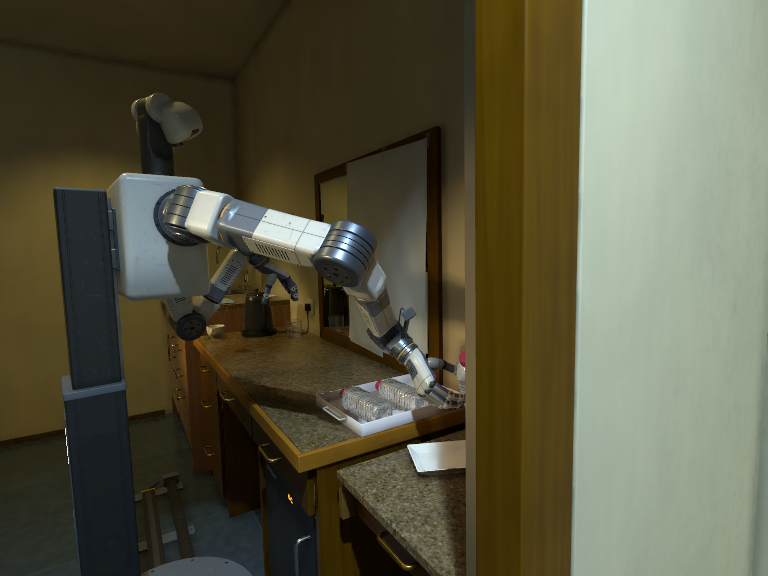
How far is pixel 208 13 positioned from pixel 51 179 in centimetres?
148.2

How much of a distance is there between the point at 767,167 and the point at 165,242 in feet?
3.502

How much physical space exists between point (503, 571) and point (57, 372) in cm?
334.2

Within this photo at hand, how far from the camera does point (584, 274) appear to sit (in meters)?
0.406

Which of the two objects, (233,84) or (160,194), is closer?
(160,194)

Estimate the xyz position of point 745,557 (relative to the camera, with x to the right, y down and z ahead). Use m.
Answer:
(0.572, 0.427, 0.678)

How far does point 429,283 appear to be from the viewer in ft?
4.413

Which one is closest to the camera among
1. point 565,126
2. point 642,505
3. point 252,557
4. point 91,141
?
point 565,126

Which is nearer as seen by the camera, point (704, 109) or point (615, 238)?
point (615, 238)

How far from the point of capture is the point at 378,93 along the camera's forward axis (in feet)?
5.113

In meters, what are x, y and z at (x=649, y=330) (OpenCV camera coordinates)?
(0.295, 0.047, 0.476)

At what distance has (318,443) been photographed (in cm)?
98.3

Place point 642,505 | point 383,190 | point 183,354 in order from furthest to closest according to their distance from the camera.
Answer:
point 183,354, point 383,190, point 642,505

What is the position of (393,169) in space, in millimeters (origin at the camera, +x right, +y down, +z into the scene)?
(33, -406, 1468)

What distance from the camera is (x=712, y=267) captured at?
546 millimetres

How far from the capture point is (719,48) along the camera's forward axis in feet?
1.692

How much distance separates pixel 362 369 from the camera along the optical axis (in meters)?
1.572

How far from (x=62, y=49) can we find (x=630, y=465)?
3.652m

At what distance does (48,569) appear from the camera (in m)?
1.647

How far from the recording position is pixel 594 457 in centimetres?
43.6

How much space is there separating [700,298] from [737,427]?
0.243m

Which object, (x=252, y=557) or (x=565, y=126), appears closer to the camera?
(x=565, y=126)

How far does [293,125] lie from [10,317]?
7.148ft
